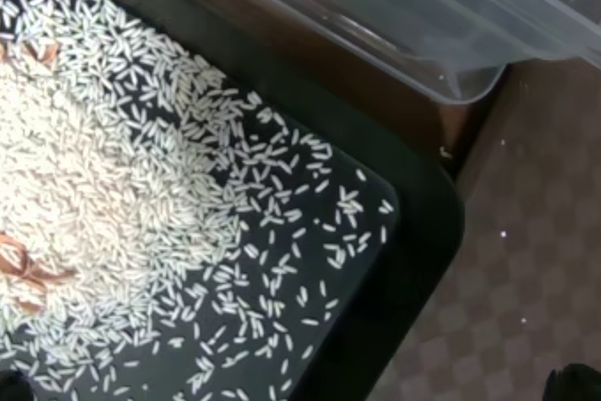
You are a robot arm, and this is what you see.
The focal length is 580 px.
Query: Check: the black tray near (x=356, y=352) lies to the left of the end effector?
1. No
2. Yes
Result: 1
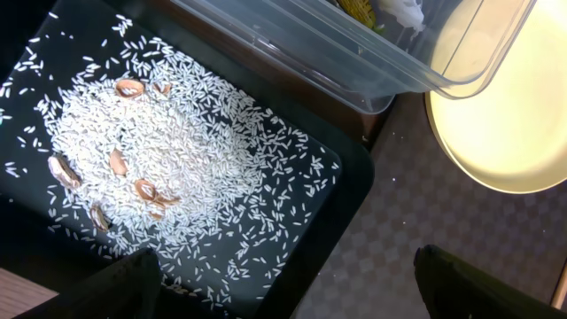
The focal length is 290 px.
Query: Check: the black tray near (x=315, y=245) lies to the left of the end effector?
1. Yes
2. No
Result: 2
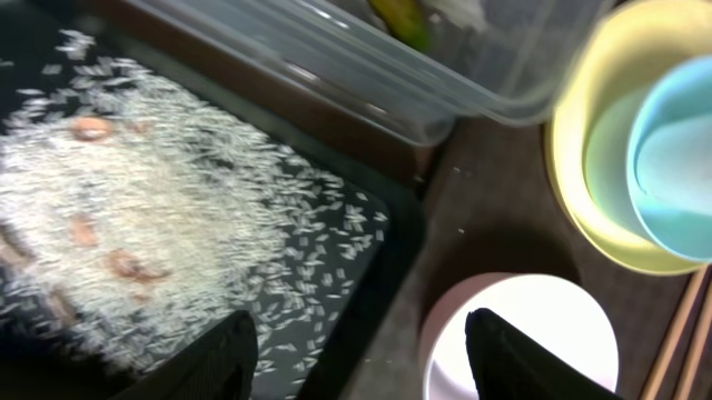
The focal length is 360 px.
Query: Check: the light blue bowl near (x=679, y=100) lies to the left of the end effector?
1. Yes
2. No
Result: 2
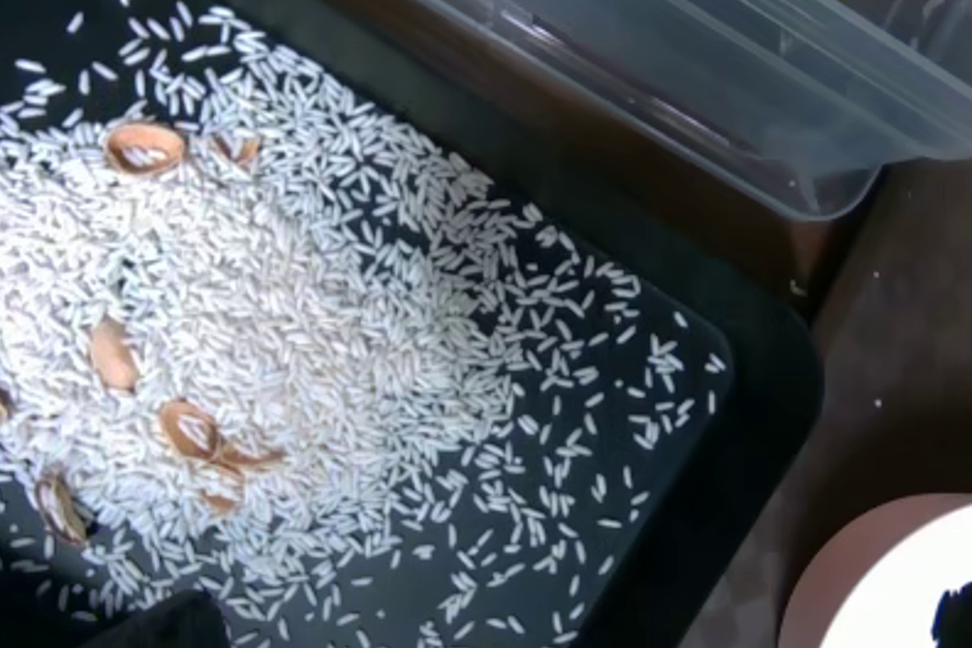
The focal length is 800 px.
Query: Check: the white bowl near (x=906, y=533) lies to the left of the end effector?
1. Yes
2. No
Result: 2
